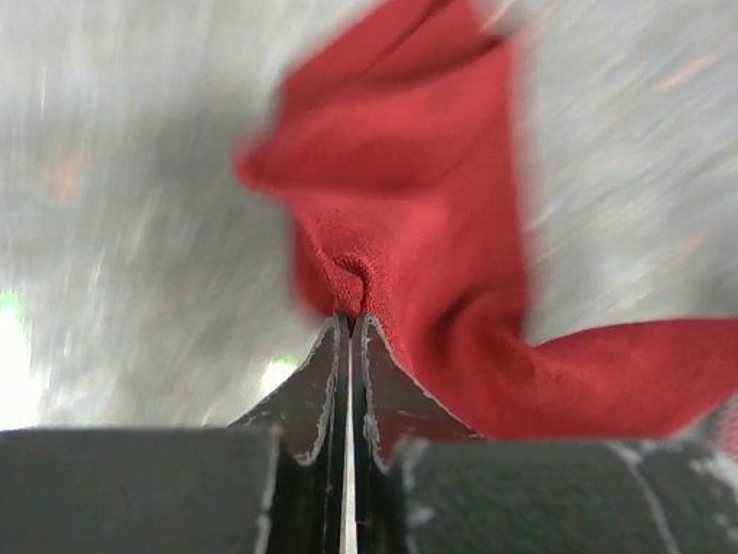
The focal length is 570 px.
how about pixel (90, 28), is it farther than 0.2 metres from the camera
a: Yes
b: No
a
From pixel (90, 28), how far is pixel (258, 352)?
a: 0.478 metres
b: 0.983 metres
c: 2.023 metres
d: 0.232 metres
d
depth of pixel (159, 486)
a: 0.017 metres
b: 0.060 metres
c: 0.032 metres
c
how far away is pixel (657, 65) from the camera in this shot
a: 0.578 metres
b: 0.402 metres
a
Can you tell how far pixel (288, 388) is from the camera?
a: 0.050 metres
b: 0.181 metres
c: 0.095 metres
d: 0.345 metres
c
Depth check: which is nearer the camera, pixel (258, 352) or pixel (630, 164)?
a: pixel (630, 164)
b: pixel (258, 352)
b
